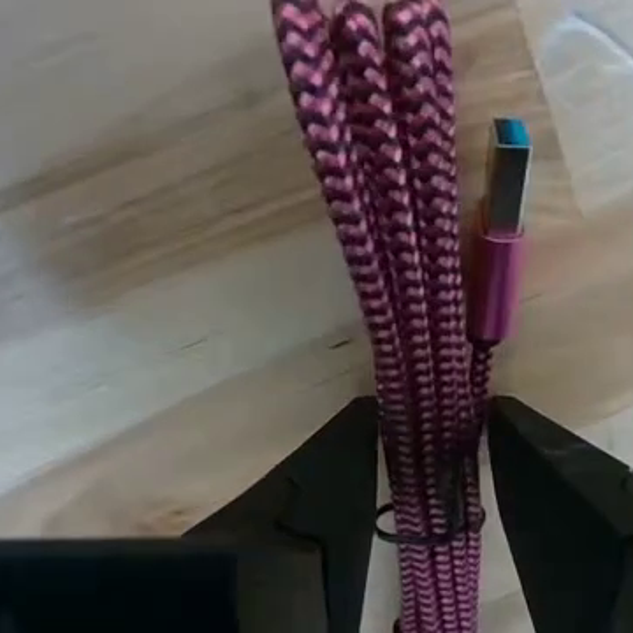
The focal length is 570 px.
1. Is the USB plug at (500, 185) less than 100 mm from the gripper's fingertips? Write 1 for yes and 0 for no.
1
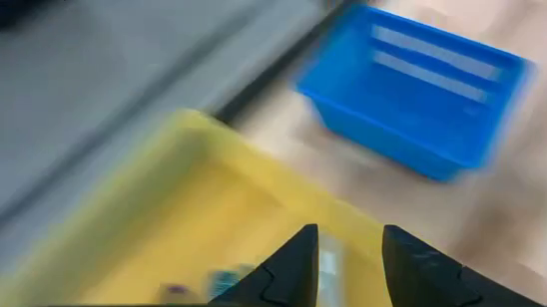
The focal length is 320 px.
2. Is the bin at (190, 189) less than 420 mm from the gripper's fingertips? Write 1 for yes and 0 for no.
1
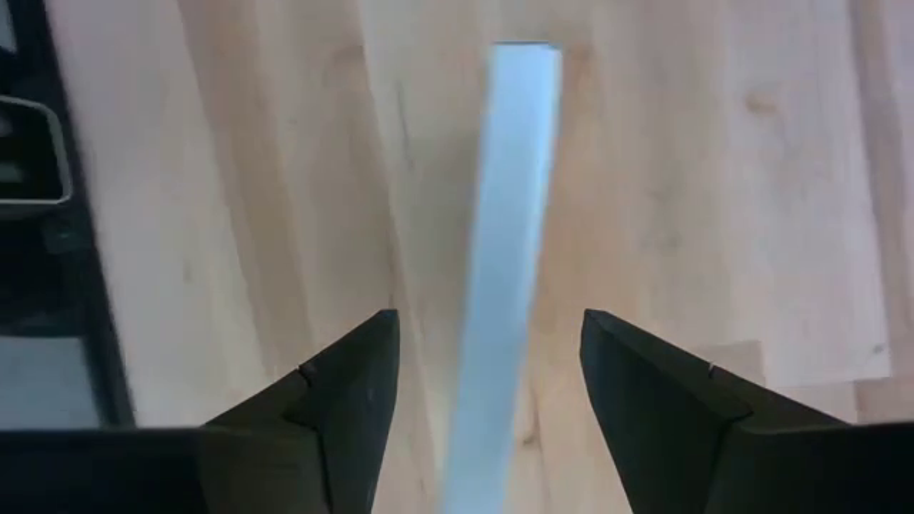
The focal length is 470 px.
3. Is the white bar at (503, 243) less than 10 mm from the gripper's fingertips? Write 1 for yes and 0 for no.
0
